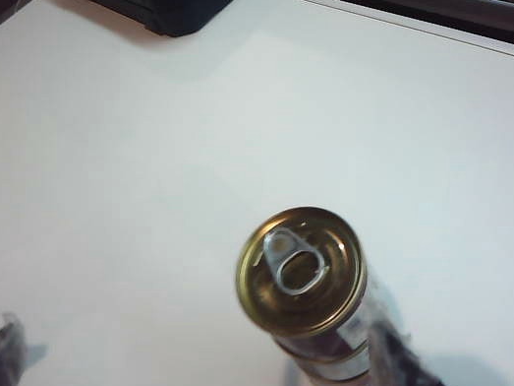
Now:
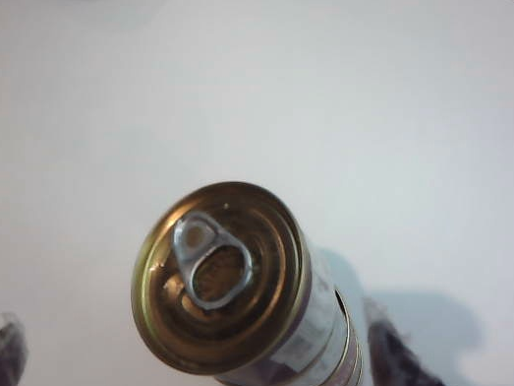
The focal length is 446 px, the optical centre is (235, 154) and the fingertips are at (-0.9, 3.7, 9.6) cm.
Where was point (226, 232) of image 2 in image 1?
[304, 242]
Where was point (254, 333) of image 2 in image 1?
[324, 312]
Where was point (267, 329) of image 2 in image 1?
[335, 309]
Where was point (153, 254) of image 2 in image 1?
[248, 256]
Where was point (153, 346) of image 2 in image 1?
[250, 318]
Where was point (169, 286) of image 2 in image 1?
[261, 278]
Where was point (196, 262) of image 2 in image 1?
[282, 262]
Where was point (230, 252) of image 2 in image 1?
[306, 256]
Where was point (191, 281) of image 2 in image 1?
[278, 275]
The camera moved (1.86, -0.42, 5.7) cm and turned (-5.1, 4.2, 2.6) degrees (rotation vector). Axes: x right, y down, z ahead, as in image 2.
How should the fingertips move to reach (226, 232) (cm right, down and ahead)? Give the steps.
Match in image 1: (304, 242)
Lens distortion: small
Corrected for the turn = (304, 242) rotated by (5.1, -4.2, -2.6) degrees = (273, 198)
Disparity in x = 273 − 226 = 47 px
Pixels from centre = 273 − 235 = 38 px
Depth = (focal length × move right − pixels from centre × move ahead) ÷ disparity = (446 × 1.86 − 38 × 5.7) ÷ 47 = (829.56 − 216.6) ÷ 47 = 612.96 ÷ 47 = 13.0 cm
Right of the camera = (x − centre x) × depth ÷ focal length = (226 − 235) × 13.0 ÷ 446 = -0.3 cm
Down from the camera = (y − centre y) × depth ÷ focal length = (232 − 154) × 13.0 ÷ 446 = 2.3 cm
Offset = (right, down, depth) − fingertips = (-0.3, 2.3, 13.0) − (-0.9, 3.7, 9.6) = (0.6, -1.4, 3.4) cm
Between the fingers? no
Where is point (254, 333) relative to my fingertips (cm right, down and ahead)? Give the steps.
Match in image 1: (324, 312)
Lens distortion: small
Corrected for the turn = (324, 312) rotated by (5.1, -4.2, -2.6) degrees = (294, 264)
Disparity in y = 264 − 333 = -69 px
Pixels from centre = 264 − 154 = 110 px
Depth = (focal length × move down − pixels from centre × move ahead) ÷ disparity = (446 × (-0.42) − 110 × 5.7) ÷ (-69) = (-187.32 − 627) ÷ (-69) = -814.32 ÷ (-69) = 11.8 cm
Right of the camera = (x − centre x) × depth ÷ focal length = (254 − 235) × 11.8 ÷ 446 = 0.5 cm
Down from the camera = (y − centre y) × depth ÷ focal length = (333 − 154) × 11.8 ÷ 446 = 4.7 cm
Offset = (right, down, depth) − fingertips = (0.5, 4.7, 11.8) − (-0.9, 3.7, 9.6) = (1.4, 1.0, 2.2) cm
Between the fingers? no
